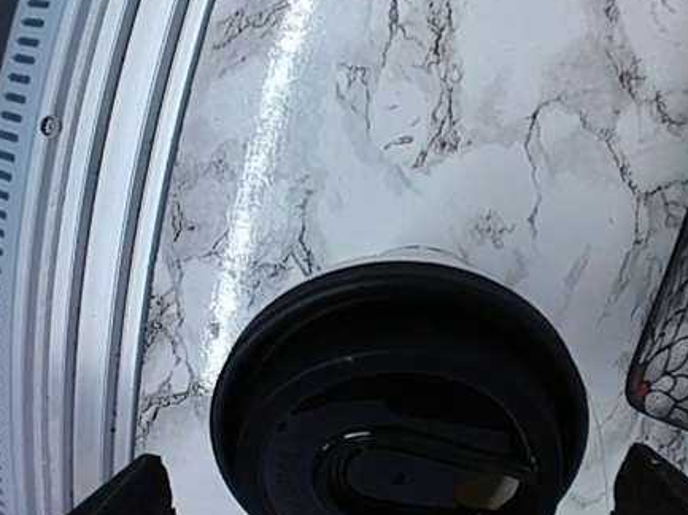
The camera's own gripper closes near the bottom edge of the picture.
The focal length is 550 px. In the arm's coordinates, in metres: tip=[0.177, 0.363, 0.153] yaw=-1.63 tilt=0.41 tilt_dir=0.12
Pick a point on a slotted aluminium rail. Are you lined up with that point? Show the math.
Slotted aluminium rail: pixel (70, 154)
Where the gripper would land: (399, 459)
Offset right in the image ≈ -0.174 m
Offset up in the image ≈ 0.077 m
Image right, in the arm's axes = (cos(yaw), sin(yaw)) = (cos(-1.63), sin(-1.63)) = (-0.059, -0.998)
Image up, in the arm's axes = (-sin(yaw), cos(yaw)) = (0.998, -0.059)
Move = offset right * image right + offset up * image up = -0.174 * (-0.059, -0.998) + 0.077 * (0.998, -0.059) = (0.087, 0.169) m
Goal = tip + move = (0.177, 0.363) + (0.087, 0.169) = (0.264, 0.532) m
Distance to move = sqrt(0.087^2 + 0.169^2) = 0.190 m
Lined up (within 0.02 m)? 0.190 >= 0.02, so no
